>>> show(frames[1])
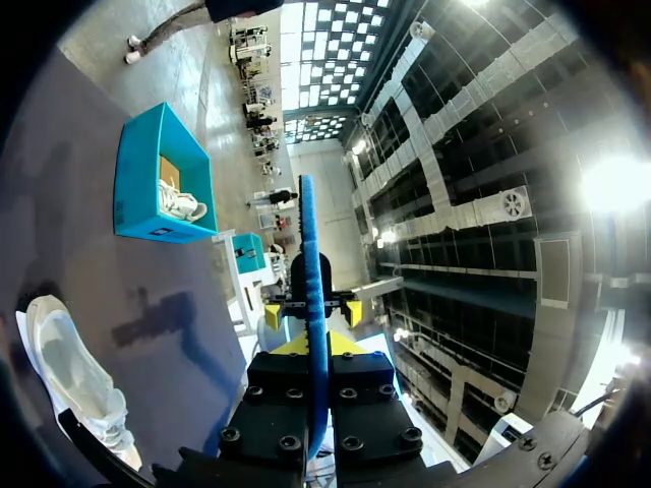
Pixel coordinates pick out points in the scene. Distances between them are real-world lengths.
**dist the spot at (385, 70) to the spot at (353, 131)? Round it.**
roughly 349 cm

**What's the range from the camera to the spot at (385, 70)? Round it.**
roughly 590 cm

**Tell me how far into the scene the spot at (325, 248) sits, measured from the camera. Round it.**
roughly 865 cm

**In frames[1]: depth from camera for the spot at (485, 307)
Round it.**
roughly 427 cm

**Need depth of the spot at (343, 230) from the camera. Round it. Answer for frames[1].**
roughly 882 cm

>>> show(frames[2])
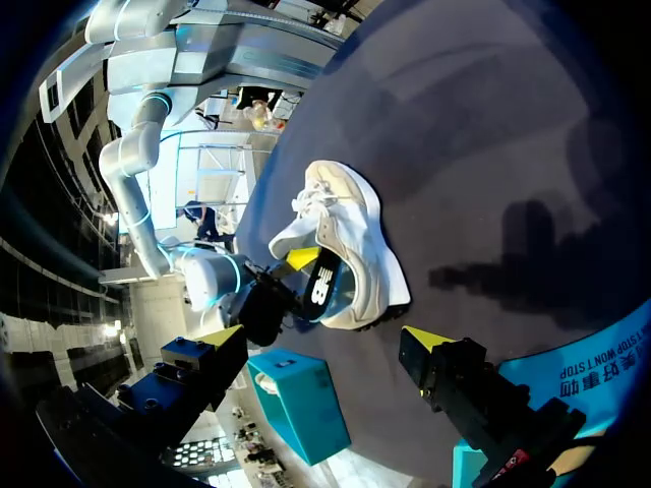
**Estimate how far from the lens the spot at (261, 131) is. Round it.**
roughly 229 cm

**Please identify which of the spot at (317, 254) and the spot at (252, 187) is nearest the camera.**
the spot at (317, 254)

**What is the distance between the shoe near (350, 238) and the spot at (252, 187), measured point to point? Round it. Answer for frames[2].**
roughly 313 cm

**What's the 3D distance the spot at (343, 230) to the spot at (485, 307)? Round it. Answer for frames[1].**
roughly 610 cm

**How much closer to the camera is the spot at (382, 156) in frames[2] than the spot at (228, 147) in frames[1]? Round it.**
425 cm

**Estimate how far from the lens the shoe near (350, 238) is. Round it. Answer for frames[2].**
roughly 27 cm

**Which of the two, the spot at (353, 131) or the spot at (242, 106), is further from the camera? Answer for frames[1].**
the spot at (353, 131)

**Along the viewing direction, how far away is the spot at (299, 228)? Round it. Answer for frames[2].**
roughly 26 cm

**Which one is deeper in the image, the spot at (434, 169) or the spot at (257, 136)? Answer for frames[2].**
the spot at (257, 136)

